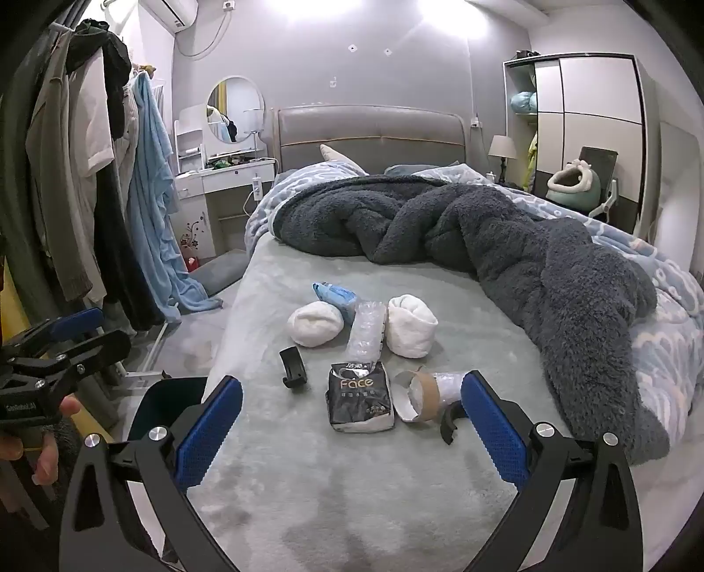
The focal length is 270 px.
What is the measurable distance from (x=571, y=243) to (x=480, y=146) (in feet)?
7.50

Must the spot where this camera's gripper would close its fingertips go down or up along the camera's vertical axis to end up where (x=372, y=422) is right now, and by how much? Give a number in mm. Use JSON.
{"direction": "down", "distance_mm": 68}

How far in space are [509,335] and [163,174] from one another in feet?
4.16

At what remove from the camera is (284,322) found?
367 mm

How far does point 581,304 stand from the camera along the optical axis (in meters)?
0.18

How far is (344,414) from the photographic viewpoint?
0.21 meters

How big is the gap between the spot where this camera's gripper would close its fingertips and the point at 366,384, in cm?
11.8

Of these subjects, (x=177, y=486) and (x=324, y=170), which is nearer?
(x=177, y=486)

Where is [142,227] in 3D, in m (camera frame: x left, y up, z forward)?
(0.896, 0.297, 0.876)

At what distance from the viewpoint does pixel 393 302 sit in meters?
0.32

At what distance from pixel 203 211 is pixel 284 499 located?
5.888 ft

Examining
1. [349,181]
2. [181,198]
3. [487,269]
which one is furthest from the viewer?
[181,198]

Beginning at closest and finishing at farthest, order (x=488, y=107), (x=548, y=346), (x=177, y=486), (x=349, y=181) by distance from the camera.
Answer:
(x=177, y=486) → (x=548, y=346) → (x=349, y=181) → (x=488, y=107)

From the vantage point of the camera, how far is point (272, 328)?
35.9 cm

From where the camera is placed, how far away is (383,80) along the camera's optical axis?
1.61m

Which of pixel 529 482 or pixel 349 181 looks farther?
pixel 349 181

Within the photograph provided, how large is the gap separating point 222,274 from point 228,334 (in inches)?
48.55

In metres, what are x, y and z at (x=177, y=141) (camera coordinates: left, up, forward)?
(1.271, 1.128, 1.427)

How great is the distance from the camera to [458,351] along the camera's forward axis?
0.981 feet

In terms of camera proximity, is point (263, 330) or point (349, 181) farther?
point (349, 181)

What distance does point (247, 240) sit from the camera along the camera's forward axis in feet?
3.09

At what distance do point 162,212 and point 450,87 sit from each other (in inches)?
92.63

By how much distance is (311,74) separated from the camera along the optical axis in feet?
4.90

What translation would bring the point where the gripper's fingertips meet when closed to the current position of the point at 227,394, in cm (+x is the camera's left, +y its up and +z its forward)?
(5.0, -0.3, -3.4)

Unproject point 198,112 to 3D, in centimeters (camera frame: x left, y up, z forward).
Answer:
(111.9, 134.7, 140.3)

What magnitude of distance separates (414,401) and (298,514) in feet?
0.47

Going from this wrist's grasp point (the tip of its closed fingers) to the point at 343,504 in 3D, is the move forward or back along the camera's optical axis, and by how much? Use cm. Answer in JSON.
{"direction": "forward", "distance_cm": 2.4}
